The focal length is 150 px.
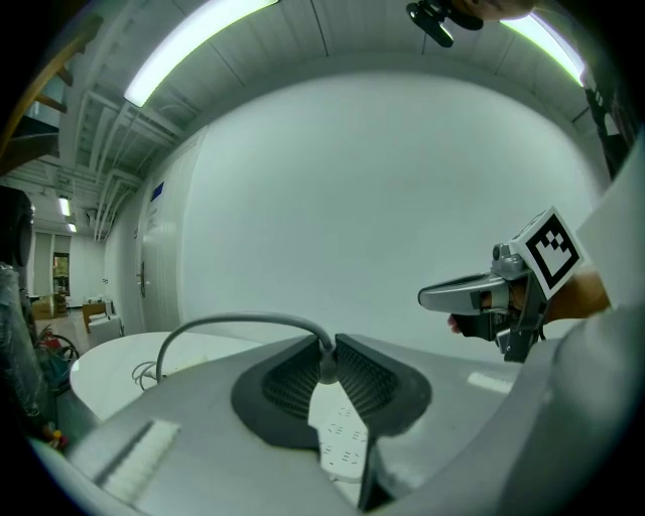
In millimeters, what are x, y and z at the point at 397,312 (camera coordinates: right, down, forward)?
(229, 169, 434)

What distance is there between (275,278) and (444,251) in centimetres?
57.9

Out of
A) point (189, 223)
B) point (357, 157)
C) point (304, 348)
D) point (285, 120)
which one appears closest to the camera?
point (304, 348)

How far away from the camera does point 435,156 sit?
0.418 m

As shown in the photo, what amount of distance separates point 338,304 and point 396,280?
0.653 ft

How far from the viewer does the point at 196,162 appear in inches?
27.87

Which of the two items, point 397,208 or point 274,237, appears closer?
point 397,208

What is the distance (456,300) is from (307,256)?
1.404 ft

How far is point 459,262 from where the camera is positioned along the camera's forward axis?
396 millimetres

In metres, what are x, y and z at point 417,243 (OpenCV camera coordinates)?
(0.292, -0.048, 0.431)

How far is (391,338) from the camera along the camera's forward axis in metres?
0.431

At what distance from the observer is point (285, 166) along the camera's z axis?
0.547 metres

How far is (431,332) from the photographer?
0.403m

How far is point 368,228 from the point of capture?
1.536 feet

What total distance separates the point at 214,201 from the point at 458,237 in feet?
3.376

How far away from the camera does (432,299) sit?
15.8cm

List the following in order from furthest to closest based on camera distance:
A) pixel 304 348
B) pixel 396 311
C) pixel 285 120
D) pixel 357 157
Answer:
1. pixel 285 120
2. pixel 357 157
3. pixel 396 311
4. pixel 304 348

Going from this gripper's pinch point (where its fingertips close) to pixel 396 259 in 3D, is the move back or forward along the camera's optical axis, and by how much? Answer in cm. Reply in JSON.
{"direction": "forward", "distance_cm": 33.4}

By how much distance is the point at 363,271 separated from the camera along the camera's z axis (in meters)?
0.466

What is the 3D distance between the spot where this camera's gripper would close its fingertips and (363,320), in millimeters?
392

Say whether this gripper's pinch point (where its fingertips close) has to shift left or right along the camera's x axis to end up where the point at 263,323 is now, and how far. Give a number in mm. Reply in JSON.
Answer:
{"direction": "left", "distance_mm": 240}

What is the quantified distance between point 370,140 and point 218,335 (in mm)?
1049

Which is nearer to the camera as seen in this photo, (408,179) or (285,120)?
(408,179)

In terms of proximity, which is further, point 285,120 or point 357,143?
point 285,120

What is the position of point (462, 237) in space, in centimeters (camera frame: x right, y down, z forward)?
(45.1, -7.0, 39.6)

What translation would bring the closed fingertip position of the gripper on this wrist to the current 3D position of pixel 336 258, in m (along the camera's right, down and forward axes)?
(0.030, -0.054, 0.377)
